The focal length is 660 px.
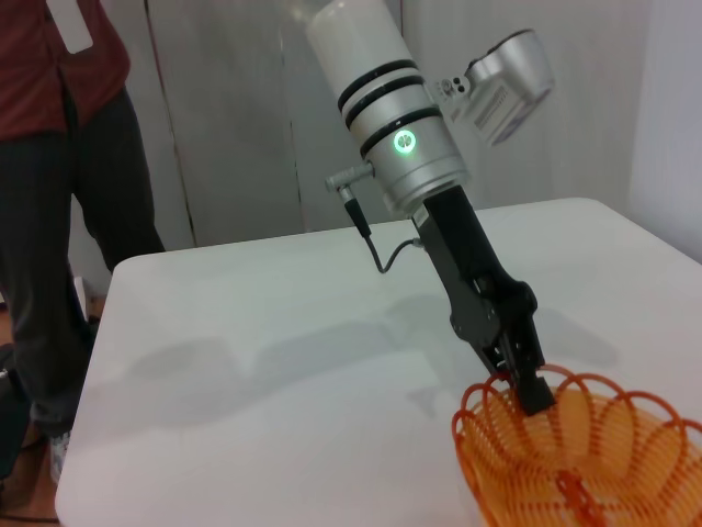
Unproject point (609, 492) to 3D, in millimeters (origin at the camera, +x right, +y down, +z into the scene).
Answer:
(147, 133, 393)

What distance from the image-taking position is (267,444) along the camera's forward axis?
0.473m

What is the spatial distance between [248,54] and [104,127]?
27.28 inches

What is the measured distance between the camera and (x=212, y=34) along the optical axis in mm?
1737

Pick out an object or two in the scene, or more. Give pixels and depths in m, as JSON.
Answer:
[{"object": "basket", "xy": [581, 460], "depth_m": 0.413}]

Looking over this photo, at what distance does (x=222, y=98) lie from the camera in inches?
72.10

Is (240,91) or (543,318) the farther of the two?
(240,91)

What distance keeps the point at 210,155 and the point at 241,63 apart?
28.0 centimetres

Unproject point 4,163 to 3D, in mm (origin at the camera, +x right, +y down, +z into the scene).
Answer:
(-555, -161, 1054)

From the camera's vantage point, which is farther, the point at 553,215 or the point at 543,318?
the point at 553,215

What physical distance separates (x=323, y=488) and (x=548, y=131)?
2.679ft

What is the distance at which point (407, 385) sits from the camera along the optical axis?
530mm

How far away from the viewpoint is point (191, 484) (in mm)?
441

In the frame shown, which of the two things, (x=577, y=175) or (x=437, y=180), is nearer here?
(x=437, y=180)

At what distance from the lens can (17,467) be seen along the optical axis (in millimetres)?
1408

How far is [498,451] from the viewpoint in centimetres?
41.1

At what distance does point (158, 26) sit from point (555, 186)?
1.150 meters

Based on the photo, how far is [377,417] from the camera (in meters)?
0.495
